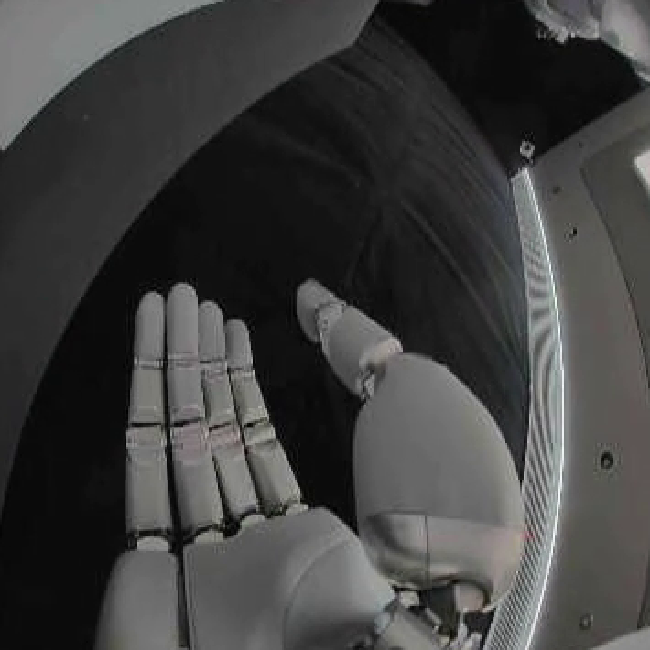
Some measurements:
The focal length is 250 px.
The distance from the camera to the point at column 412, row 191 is 1.1 metres.
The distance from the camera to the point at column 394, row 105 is 1.2 metres.
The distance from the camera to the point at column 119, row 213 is 0.2 metres.
